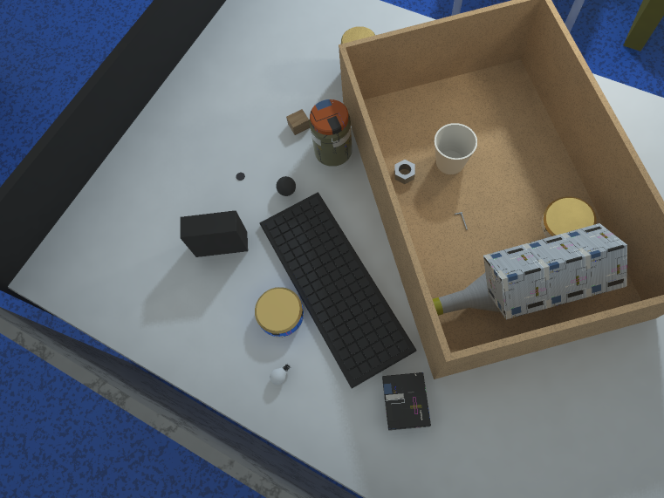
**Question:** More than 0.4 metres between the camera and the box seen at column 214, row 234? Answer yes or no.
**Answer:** yes

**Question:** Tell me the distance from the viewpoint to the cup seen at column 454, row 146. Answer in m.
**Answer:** About 1.077 metres from the camera.

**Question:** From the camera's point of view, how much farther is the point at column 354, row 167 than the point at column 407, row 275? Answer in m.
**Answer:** The point at column 354, row 167 is farther by 0.178 metres.

